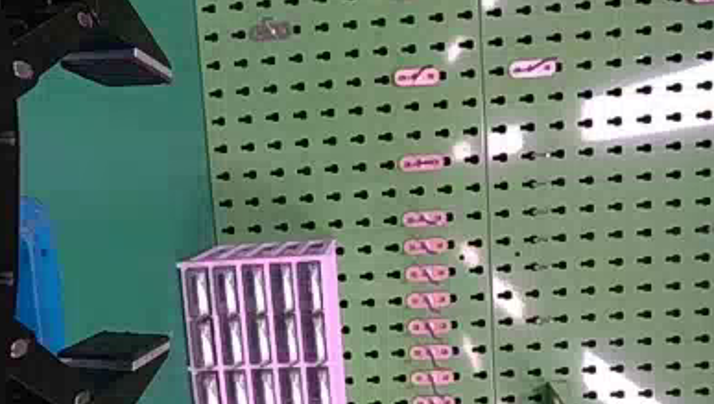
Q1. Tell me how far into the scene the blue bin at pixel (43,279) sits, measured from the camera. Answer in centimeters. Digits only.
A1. 23

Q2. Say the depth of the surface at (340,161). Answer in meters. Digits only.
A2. 0.71

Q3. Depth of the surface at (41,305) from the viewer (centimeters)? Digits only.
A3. 23

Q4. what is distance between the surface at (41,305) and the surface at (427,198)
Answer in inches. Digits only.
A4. 23

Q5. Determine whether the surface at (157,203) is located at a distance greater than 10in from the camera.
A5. yes

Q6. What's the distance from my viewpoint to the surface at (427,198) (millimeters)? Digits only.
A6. 712

